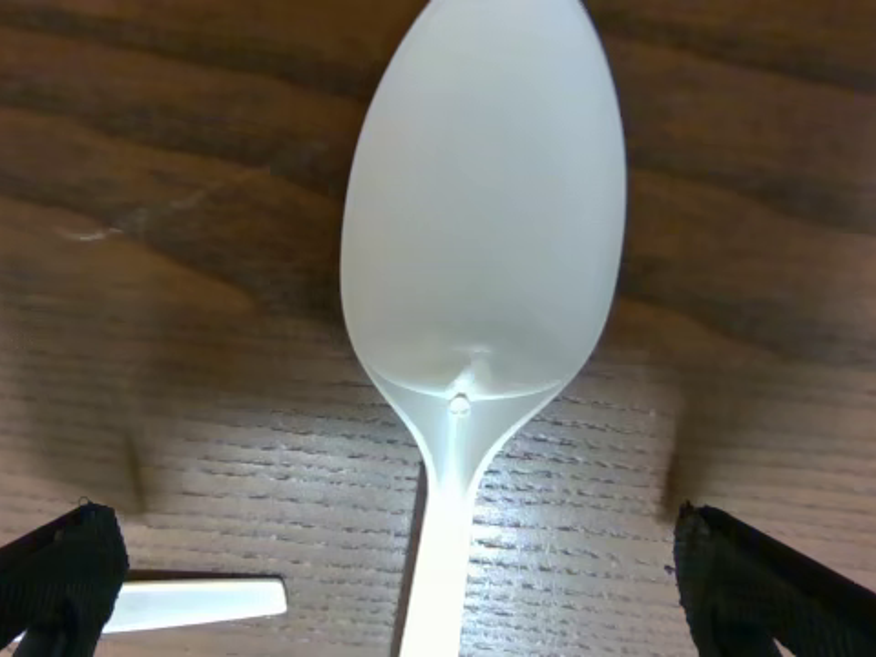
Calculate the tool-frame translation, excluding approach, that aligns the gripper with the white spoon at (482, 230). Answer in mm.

13 mm to the right, then 49 mm up

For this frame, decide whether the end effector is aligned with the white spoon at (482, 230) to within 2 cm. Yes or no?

no

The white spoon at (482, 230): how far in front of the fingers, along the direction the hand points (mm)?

8 mm

